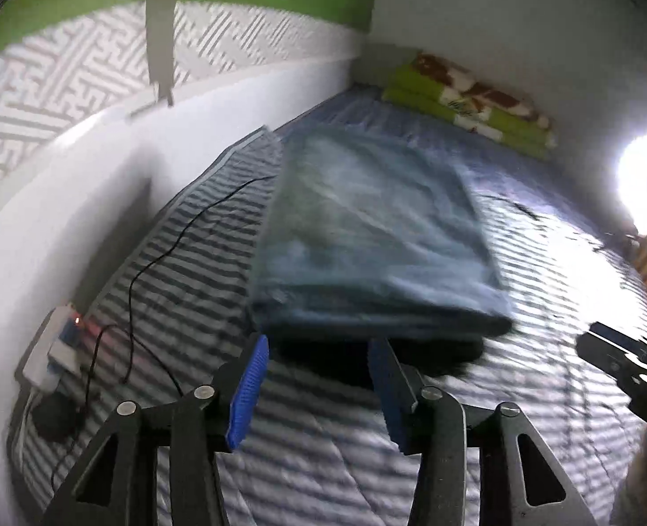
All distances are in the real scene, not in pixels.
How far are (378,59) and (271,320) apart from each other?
1729mm

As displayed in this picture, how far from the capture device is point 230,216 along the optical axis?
46.4 cm

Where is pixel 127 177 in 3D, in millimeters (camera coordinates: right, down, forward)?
(-324, -143, 351)

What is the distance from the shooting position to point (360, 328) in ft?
0.695

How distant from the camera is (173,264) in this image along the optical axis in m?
0.378

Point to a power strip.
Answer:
[64, 343]

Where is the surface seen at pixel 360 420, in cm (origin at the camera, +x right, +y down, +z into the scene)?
(4.2, 17.3, 26.6)

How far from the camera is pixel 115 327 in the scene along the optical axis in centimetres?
29.3

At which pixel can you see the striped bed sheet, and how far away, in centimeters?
(552, 285), 43.7 centimeters

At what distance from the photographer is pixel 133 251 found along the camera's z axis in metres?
0.387

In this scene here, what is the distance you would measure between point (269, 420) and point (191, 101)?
0.545 meters

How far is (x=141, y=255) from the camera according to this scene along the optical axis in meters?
0.383

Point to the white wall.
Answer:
(73,196)

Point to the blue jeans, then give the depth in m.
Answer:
(370,241), 0.257 m

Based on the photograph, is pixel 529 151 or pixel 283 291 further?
pixel 529 151

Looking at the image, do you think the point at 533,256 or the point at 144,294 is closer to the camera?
the point at 144,294

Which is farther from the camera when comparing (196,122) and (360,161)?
(196,122)

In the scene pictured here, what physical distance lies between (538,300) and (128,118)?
78.2 cm

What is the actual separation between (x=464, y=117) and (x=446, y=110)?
100 millimetres

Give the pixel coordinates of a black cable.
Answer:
(176,243)

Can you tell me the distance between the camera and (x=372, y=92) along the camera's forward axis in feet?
4.556

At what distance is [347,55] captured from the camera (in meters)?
1.095
